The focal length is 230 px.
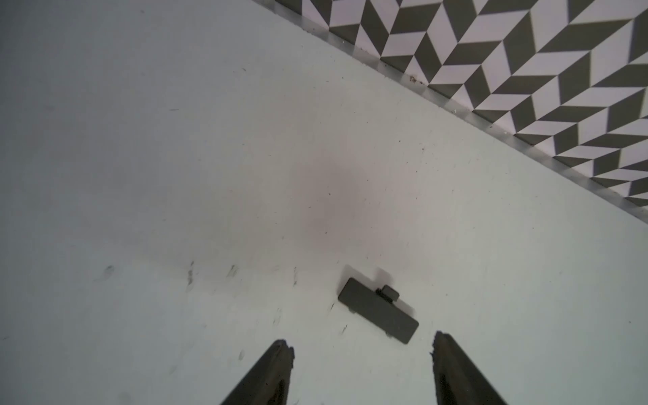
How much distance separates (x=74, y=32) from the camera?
165mm

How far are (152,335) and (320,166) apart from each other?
0.154 m

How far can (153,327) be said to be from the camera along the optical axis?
5.54 inches

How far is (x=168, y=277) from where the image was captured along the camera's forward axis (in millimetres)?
147

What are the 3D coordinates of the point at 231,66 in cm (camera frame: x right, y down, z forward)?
(-8.3, -10.9, 18.6)

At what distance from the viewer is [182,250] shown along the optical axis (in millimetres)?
152

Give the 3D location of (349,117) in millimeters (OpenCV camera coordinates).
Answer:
(15, -75, 202)

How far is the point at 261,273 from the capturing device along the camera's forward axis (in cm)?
16.0

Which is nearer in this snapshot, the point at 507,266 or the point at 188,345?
the point at 188,345

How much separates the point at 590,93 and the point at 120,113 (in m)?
0.376

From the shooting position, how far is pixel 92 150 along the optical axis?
0.499ft

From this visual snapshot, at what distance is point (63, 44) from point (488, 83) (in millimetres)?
348

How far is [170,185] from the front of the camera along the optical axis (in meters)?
0.159

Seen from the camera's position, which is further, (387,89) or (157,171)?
(387,89)

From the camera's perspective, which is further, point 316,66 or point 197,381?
point 316,66

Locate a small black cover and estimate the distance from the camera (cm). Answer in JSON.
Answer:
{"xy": [378, 313], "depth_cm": 17.2}

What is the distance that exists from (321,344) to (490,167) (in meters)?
0.221

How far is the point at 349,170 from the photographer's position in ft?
0.628
